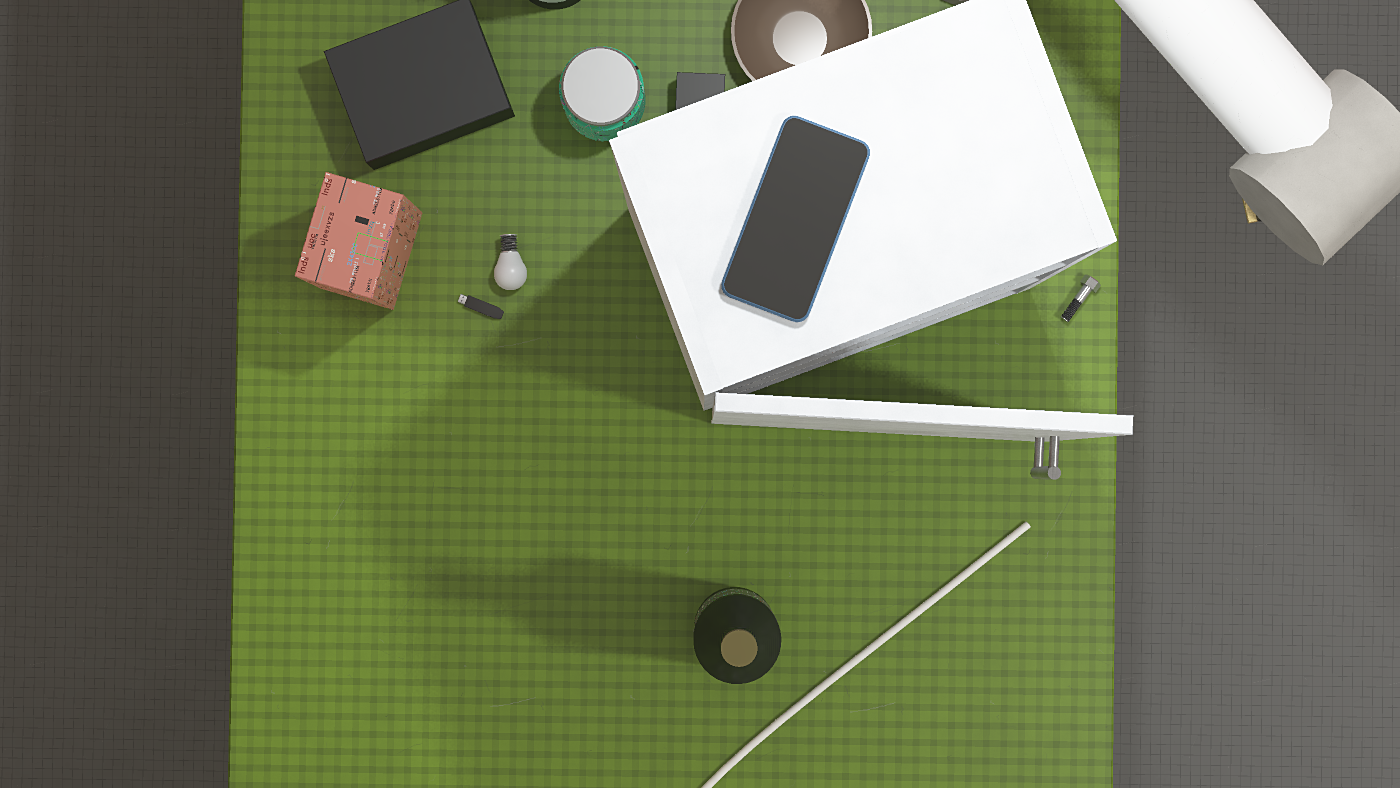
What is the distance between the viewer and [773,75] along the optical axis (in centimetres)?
207.3

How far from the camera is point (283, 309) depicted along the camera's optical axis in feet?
8.59

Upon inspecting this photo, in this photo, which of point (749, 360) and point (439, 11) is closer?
point (749, 360)

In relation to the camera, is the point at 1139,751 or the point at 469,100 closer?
the point at 469,100

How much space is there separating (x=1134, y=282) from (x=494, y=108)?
1.03m

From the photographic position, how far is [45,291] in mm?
3309

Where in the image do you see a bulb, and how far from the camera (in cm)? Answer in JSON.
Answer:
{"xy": [510, 264], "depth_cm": 259.0}

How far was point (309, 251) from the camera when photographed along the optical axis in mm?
2447

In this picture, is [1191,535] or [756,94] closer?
[756,94]

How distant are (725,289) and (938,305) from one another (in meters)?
0.16

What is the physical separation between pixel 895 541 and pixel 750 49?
476 mm

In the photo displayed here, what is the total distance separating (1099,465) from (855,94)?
66.4 cm

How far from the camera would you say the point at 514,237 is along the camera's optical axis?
2603 millimetres

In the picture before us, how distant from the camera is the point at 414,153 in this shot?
8.571ft

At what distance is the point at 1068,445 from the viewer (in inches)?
102.91

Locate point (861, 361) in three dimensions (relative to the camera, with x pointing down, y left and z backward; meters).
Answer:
(-0.030, -0.150, -2.616)

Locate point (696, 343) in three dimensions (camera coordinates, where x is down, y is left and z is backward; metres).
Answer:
(-0.037, 0.003, -2.067)

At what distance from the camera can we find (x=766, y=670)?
241.8 centimetres
